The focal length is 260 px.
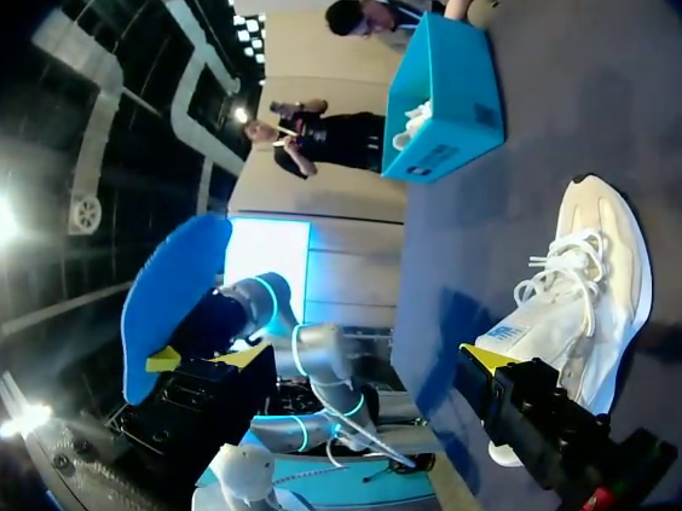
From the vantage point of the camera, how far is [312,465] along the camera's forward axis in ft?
6.423

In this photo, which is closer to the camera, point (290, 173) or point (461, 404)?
point (461, 404)

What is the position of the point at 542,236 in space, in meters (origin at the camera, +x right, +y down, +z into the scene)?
(0.264, -0.026, 0.259)

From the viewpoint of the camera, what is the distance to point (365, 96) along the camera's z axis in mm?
2136

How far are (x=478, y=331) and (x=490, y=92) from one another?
43.9 cm

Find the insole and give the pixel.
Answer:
(173, 286)

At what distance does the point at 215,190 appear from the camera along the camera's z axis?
193.57 inches

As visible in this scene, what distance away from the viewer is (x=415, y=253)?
0.779m

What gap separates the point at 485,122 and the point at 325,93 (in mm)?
2278

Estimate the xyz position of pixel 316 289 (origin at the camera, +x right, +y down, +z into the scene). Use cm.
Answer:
(-20.0, 27.0, 202.6)

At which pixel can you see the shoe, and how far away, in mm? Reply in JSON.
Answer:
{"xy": [585, 274], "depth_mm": 127}

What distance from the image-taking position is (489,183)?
391mm

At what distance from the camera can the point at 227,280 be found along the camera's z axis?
183.9 centimetres

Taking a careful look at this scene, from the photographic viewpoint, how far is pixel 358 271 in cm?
203.0

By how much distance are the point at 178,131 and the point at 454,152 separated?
15.787 feet

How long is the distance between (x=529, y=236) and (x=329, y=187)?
1796 mm

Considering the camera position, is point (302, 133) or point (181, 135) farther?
point (181, 135)

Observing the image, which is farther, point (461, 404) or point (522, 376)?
point (461, 404)

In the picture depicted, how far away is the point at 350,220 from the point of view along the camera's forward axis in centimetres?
198.7
